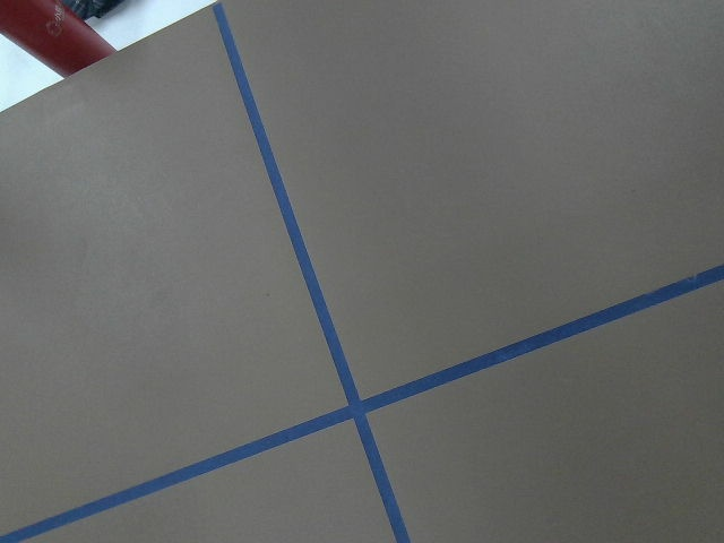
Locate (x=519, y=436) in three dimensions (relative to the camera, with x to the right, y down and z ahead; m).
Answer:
(0.115, 0.119, 0.386)

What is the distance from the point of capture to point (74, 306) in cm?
47.7

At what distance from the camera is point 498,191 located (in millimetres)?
418

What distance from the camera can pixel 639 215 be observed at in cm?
39.4

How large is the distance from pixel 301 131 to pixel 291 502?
30.7 cm

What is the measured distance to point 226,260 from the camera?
45.4 cm

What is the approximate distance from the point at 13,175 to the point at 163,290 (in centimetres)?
20.7

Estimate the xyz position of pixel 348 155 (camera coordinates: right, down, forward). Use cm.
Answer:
(-1.2, -10.1, 44.8)

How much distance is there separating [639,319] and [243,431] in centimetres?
31.6

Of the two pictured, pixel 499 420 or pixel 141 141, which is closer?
pixel 499 420

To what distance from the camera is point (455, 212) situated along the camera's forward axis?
0.422 meters

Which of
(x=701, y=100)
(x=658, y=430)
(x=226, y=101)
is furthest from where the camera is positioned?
(x=226, y=101)

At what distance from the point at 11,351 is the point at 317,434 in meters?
0.301

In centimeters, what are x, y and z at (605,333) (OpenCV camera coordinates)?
(17.8, 4.3, 38.5)

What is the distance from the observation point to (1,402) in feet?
1.566

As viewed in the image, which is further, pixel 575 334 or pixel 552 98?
pixel 552 98

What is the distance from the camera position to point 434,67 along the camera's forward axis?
44.5cm

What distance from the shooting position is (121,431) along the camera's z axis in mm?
449

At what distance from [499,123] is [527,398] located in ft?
0.714

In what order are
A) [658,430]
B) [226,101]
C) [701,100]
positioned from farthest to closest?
[226,101]
[701,100]
[658,430]

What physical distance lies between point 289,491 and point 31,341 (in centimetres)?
27.8

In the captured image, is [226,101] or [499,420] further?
[226,101]

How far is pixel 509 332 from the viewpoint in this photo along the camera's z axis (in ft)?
1.310
